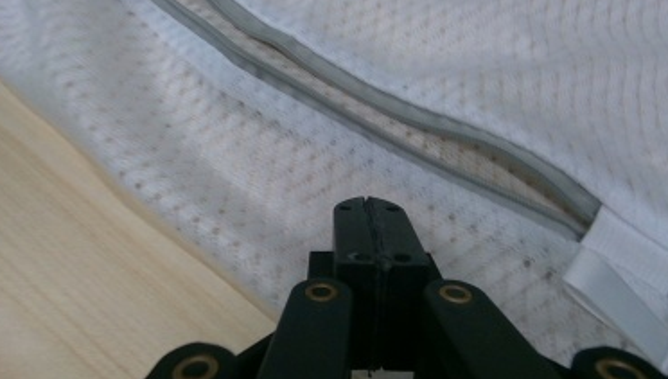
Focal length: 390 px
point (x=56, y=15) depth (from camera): 14cm
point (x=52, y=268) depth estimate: 11cm
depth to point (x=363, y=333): 8cm
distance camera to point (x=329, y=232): 11cm
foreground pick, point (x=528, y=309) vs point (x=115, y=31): point (x=528, y=309)
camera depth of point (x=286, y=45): 14cm
